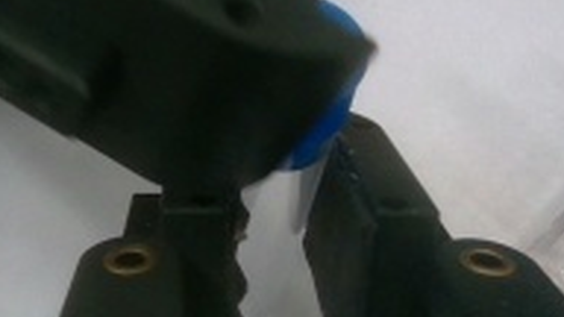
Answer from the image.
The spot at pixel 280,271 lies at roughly 0.223 m from the camera.
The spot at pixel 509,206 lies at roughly 0.245 m from the camera.
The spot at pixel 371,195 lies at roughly 0.099 m from the camera.
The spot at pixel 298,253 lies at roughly 0.227 m from the camera.
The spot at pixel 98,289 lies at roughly 0.083 m from the camera.
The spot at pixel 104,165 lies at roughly 0.240 m from the camera.
